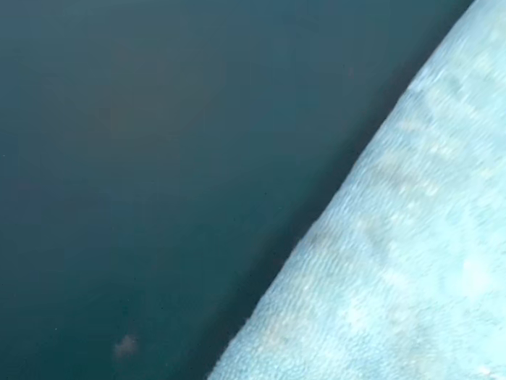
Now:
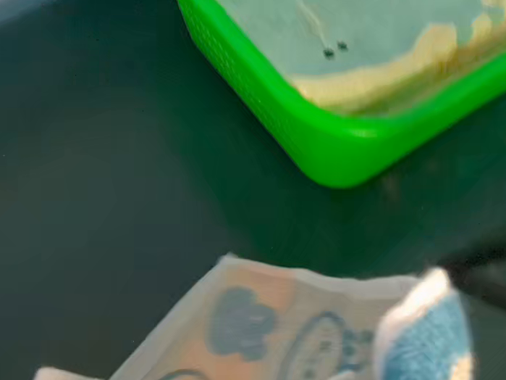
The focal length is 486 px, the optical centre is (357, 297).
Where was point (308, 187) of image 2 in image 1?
out of view
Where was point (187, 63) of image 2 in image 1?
out of view
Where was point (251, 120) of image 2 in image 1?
out of view
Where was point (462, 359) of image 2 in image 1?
moved
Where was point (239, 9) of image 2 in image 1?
out of view
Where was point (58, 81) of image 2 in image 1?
out of view
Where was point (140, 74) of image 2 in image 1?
out of view
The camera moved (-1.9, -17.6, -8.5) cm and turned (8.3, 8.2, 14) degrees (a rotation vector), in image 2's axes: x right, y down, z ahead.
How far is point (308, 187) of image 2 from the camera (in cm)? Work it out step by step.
In image 1: out of view, so can't triangulate
Depth ~ 36.4 cm
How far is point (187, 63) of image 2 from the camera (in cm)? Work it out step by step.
In image 1: out of view, so can't triangulate
Depth ~ 38.6 cm
